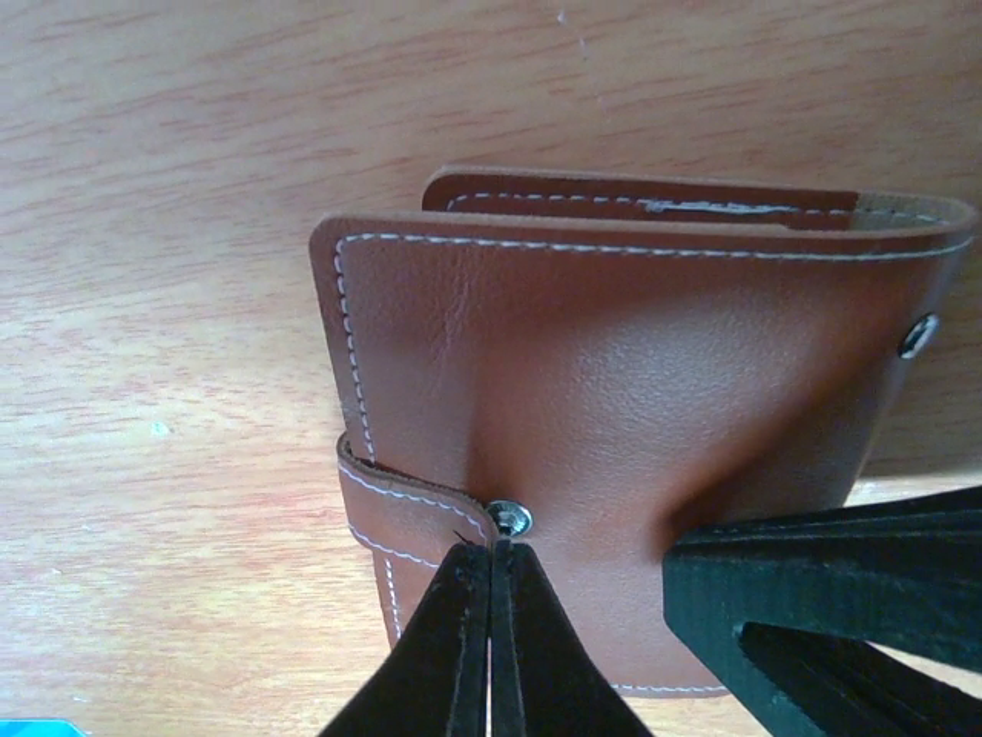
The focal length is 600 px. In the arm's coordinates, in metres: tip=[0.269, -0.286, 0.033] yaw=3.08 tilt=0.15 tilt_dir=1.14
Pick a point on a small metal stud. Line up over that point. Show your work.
Small metal stud: at (922, 330)
Where the gripper would land: (494, 522)
Error right in the picture: about 0.060 m
Error up in the picture: about 0.039 m
Picture right, in the arm's axes = (cos(yaw), sin(yaw)) = (cos(3.08), sin(3.08)) = (-0.998, 0.062)
Picture up, in the arm's axes = (-sin(yaw), cos(yaw)) = (-0.062, -0.998)
Move = error right * picture right + error up * picture up = 0.060 * (-0.998, 0.062) + 0.039 * (-0.062, -0.998) = (-0.062, -0.035) m
Goal = tip + move = (0.269, -0.286) + (-0.062, -0.035) = (0.207, -0.321) m
Length of the move = sqrt((-0.062)^2 + (-0.035)^2) = 0.071 m
Lined up before the move (within 0.02 m)? 0.071 >= 0.02, so no
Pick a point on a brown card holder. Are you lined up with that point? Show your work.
Brown card holder: at (635, 360)
Where the gripper would land: (494, 522)
Error right in the picture: about 0.020 m
Error up in the picture: about 0.033 m
Picture right, in the arm's axes = (cos(yaw), sin(yaw)) = (cos(3.08), sin(3.08)) = (-0.998, 0.062)
Picture up, in the arm's axes = (-sin(yaw), cos(yaw)) = (-0.062, -0.998)
Move = error right * picture right + error up * picture up = 0.020 * (-0.998, 0.062) + 0.033 * (-0.062, -0.998) = (-0.022, -0.032) m
Goal = tip + move = (0.269, -0.286) + (-0.022, -0.032) = (0.247, -0.318) m
Length of the move = sqrt((-0.022)^2 + (-0.032)^2) = 0.039 m
Lined up (within 0.02 m)? 0.039 >= 0.02, so no
